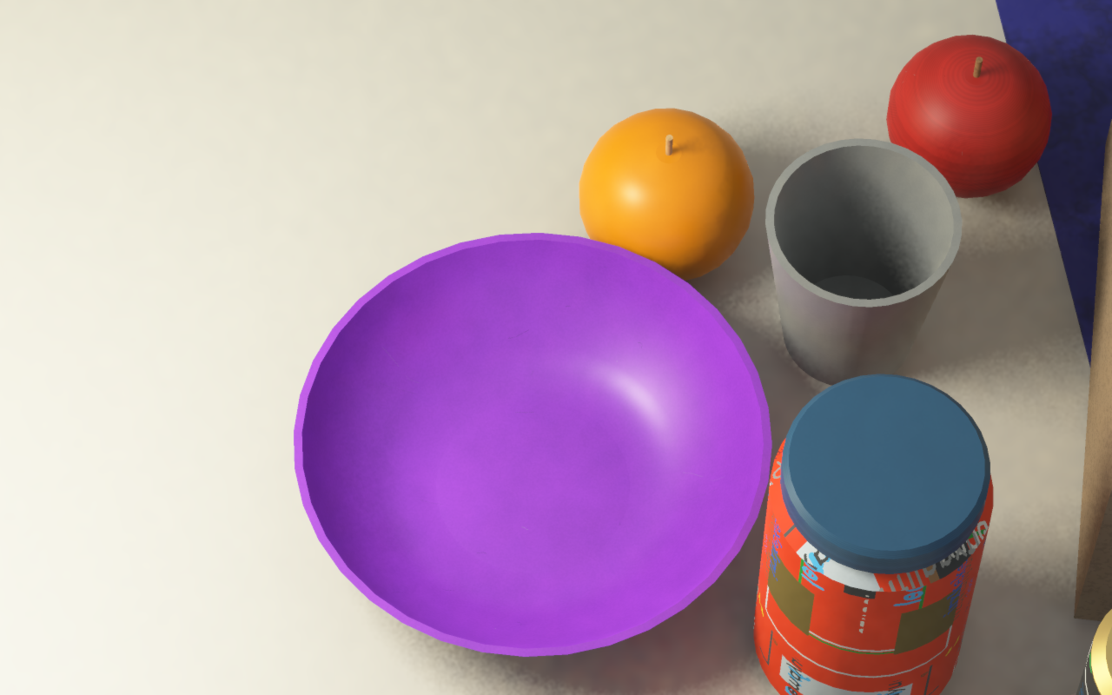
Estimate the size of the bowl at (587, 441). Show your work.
Real size: about 16.7 cm
Edges: (295, 456), (769, 432)
Apparent size = sqrt((769 - 295)^2 + (456 - 432)^2) = 475 px
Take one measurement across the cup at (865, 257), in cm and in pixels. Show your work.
Real size: about 6.6 cm
Edges: (773, 272), (959, 243)
Apparent size = sqrt((959 - 773)^2 + (272 - 243)^2) = 188 px
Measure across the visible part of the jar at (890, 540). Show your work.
Real size: about 7.2 cm
Edges: (764, 526), (983, 551)
Apparent size = sqrt((983 - 764)^2 + (551 - 526)^2) = 220 px
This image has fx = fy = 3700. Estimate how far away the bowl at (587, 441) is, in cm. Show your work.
Distance = focal length * real size / apparent size = 3700 * 16.7 / 475 = 130.1 cm
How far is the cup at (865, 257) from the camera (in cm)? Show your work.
Distance = focal length * real size / apparent size = 3700 * 6.6 / 188 = 129.9 cm
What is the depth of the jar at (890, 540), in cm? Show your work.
Distance = focal length * real size / apparent size = 3700 * 7.2 / 220 = 121.1 cm
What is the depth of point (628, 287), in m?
1.34
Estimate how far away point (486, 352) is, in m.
1.35
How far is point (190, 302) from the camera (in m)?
1.38
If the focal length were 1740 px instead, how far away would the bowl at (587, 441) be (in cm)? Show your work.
Distance = focal length * real size / apparent size = 1740 * 16.7 / 475 = 61.2 cm
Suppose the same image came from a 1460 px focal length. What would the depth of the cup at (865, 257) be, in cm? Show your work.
Distance = focal length * real size / apparent size = 1460 * 6.6 / 188 = 51.3 cm
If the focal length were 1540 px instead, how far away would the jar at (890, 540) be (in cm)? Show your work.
Distance = focal length * real size / apparent size = 1540 * 7.2 / 220 = 50.4 cm
